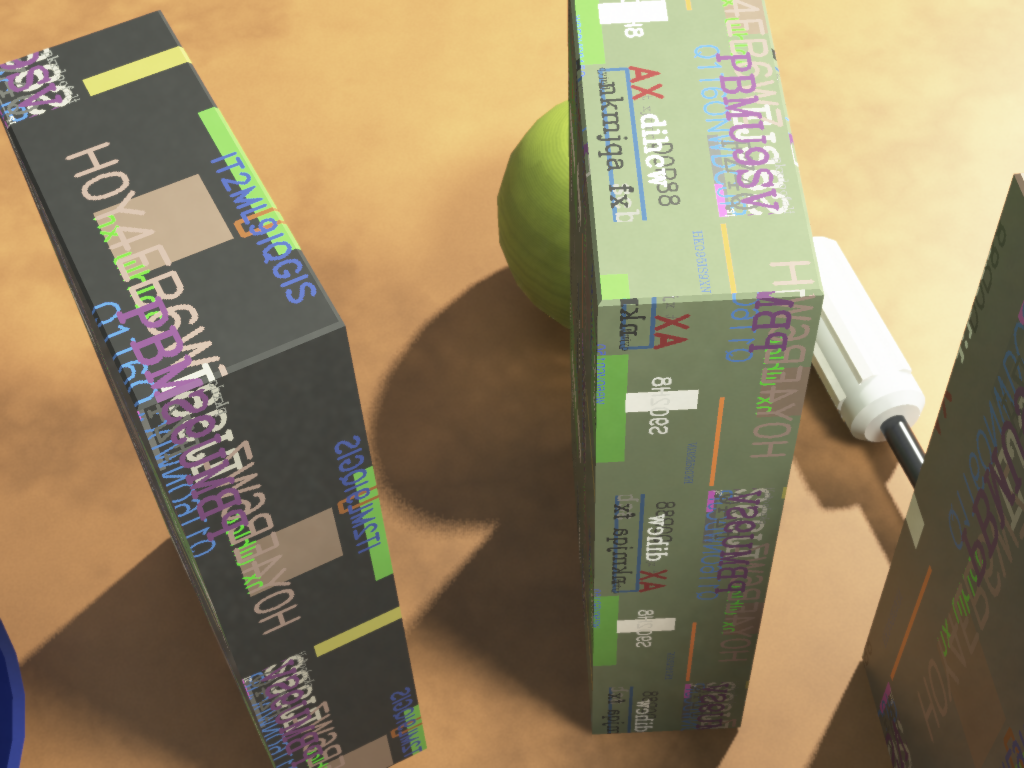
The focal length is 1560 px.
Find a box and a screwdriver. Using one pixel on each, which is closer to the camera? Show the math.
Box: at (681, 348), depth ≈ 28.0 cm
Screwdriver: at (864, 364), depth ≈ 45.1 cm
Comparison: 28.0 < 45.1
Closer to the camera: box
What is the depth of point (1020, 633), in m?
0.30
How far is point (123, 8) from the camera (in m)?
0.60
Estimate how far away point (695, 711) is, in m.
0.40
